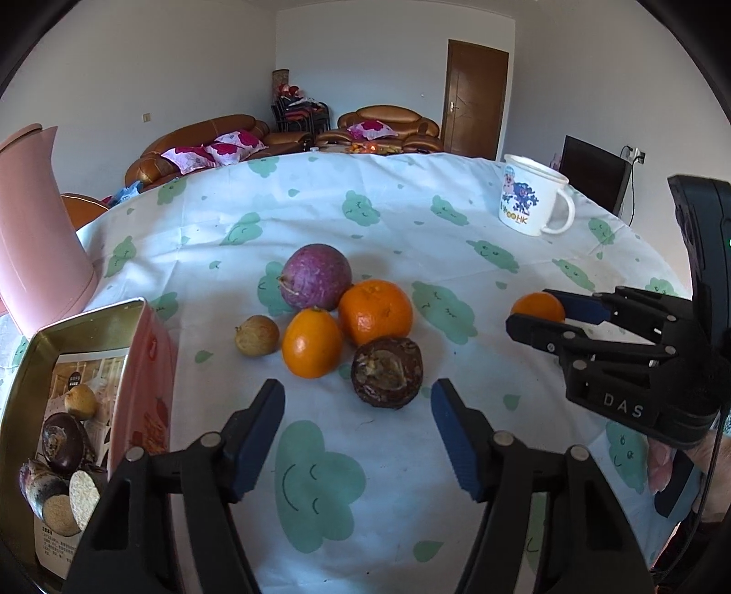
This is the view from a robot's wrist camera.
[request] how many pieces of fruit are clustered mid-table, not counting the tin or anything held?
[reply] There are five.
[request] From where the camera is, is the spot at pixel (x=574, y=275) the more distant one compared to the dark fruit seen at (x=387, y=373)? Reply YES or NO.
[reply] YES
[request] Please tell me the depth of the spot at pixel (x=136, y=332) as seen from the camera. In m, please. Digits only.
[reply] 0.12
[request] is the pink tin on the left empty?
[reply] No, there are several pieces of produce in it.
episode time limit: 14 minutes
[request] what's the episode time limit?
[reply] The episode time limit is 14 minutes.
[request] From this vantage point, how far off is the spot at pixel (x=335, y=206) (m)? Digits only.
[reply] 0.33
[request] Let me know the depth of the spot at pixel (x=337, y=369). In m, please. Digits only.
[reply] 0.17
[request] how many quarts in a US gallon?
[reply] There are 4 quarts in a US gallon.
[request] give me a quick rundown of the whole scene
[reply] A table with a cloud-patterned cloth holds a cluster of fruit, a pink tin with more pieces inside, a pink pitcher and a white mug. A second black gripper on the right is holding a small orange fruit. Brown sofas with pink and white cushions and a brown door are in the background.
